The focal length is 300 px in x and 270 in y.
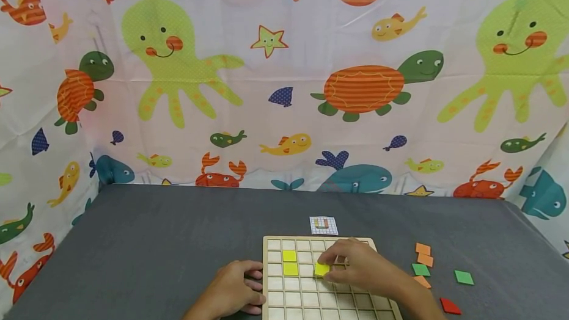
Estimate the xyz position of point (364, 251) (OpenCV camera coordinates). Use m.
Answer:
(0.122, 0.157, 0.478)

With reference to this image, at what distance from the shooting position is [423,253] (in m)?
0.614

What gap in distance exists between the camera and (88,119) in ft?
2.133

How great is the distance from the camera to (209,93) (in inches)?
23.25

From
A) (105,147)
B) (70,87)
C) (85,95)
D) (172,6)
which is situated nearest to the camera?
(172,6)

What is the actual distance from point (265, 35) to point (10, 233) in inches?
22.45

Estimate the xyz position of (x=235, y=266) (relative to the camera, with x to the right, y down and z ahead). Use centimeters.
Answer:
(-8.0, 19.2, 47.7)

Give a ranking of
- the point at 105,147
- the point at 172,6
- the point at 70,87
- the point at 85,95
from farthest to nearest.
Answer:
the point at 105,147 → the point at 85,95 → the point at 70,87 → the point at 172,6

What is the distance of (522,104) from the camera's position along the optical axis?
0.619 metres

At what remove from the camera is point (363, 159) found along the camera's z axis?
70.3cm

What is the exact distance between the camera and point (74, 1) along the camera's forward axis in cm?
49.1

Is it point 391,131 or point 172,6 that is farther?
point 391,131

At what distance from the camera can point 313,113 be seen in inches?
24.60

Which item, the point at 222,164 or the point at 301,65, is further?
the point at 222,164

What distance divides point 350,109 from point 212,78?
0.939 feet

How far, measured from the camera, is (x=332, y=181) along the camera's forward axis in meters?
0.743

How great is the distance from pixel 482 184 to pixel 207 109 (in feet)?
2.174

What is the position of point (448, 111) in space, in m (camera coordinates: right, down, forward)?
(0.321, -0.108, 0.624)

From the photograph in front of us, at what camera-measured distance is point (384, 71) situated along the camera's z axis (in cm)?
57.7

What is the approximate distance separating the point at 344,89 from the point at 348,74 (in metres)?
0.033

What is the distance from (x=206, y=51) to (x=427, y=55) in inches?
15.64

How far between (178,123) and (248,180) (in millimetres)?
230

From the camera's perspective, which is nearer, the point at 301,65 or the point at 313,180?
the point at 301,65
